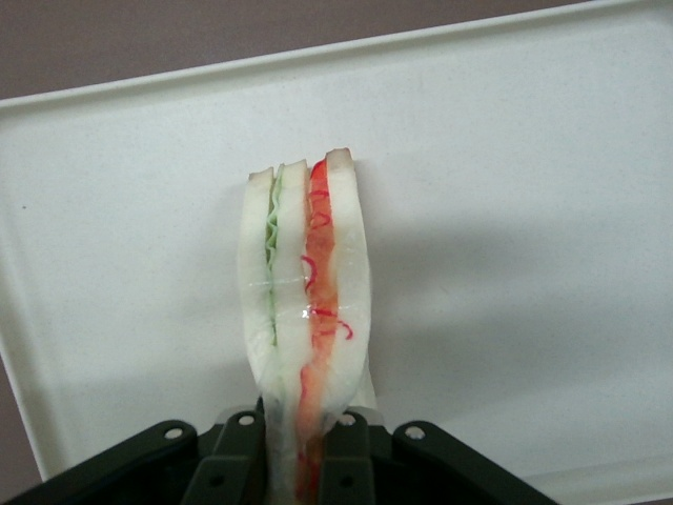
Q1. When you look at this picture and think about how far things are from the camera, which would you say is nearer, the sandwich at (305, 284) or the cream tray at (506, 190)?
A1. the sandwich

Q2. The surface at (478, 364) — depth? A rough figure will do.
A2. approx. 23 cm

Q3. Find the distance between the surface at (209, 470) and the camera. A rough figure will do.
A3. approx. 9 cm

Q4. How much farther away does the surface at (597, 405) sit than the surface at (128, 74)? A rough figure will do.
A4. approx. 3 cm

Q5. Report the depth value at the surface at (633, 319). A rough figure will do.
A5. approx. 22 cm

